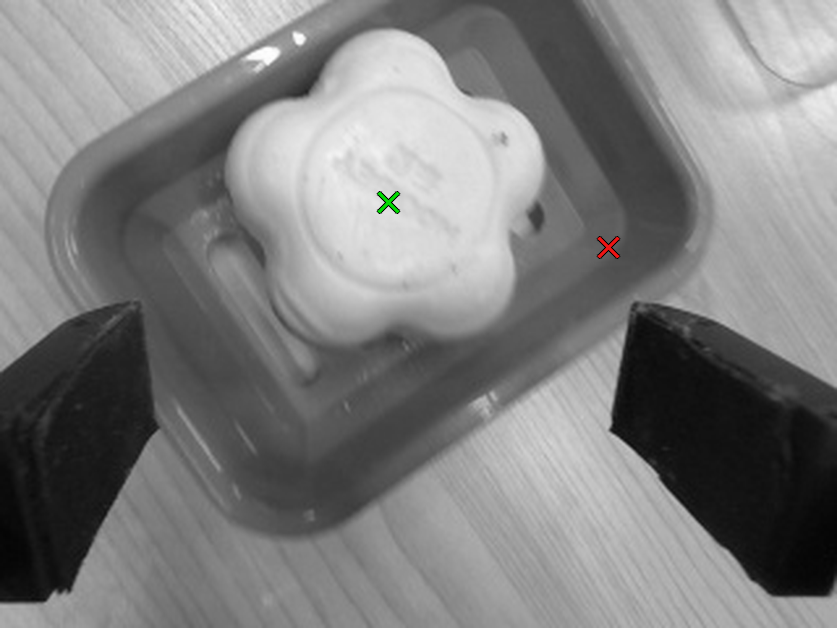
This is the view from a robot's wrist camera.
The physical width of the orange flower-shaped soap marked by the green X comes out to 6.1 centimetres.
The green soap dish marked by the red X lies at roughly 13.8 centimetres from the camera.
